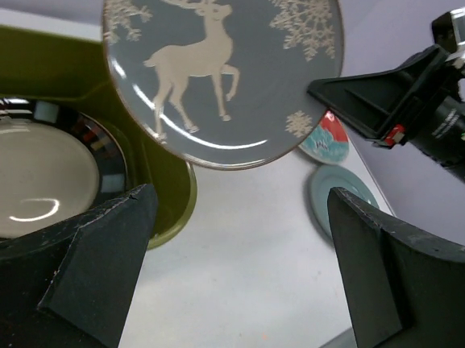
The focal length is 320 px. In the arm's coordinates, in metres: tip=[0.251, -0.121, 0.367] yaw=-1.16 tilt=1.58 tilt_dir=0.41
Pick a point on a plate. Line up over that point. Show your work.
Plate: at (217, 46)
Where the gripper would land: (101, 328)
Offset right in the image ≈ -0.009 m (as if seen from straight overhead; perspective puts the point's pixel right of the landing spot)
Offset up in the image ≈ 0.171 m
Image right, in the arm's axes = (cos(yaw), sin(yaw)) = (cos(-1.16), sin(-1.16)) = (0.399, -0.917)
Image up, in the arm's axes = (-sin(yaw), cos(yaw)) = (0.917, 0.399)
Move = offset right * image right + offset up * image up = -0.009 * (0.399, -0.917) + 0.171 * (0.917, 0.399) = (0.153, 0.076) m
Goal = tip + move = (0.251, -0.121) + (0.153, 0.076) = (0.404, -0.045) m
Distance to move = sqrt(0.153^2 + 0.076^2) = 0.171 m
Lined up already (within 0.02 m)? 0.171 >= 0.02, so no
